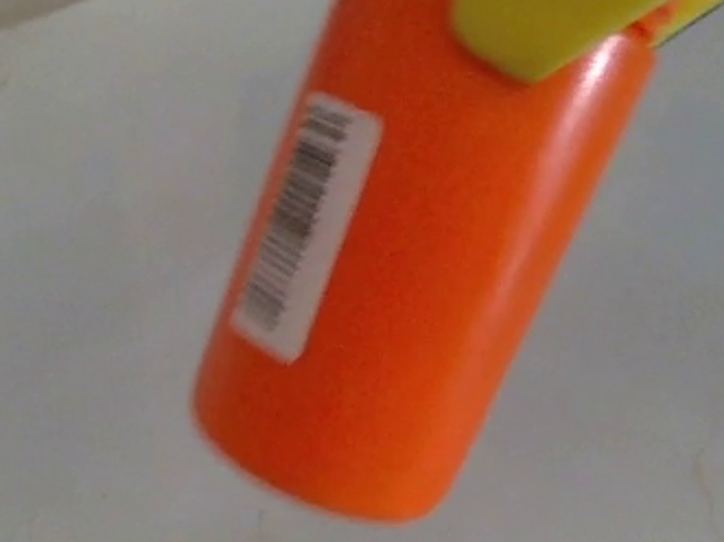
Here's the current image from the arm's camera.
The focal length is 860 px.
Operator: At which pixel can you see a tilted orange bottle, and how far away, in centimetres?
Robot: (407,265), 12.8 centimeters
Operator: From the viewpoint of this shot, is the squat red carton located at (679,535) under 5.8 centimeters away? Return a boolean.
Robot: Not in this picture.
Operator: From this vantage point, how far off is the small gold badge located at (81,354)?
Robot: Small gold badge not visible.
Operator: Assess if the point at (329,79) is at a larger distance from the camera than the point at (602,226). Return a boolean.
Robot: False
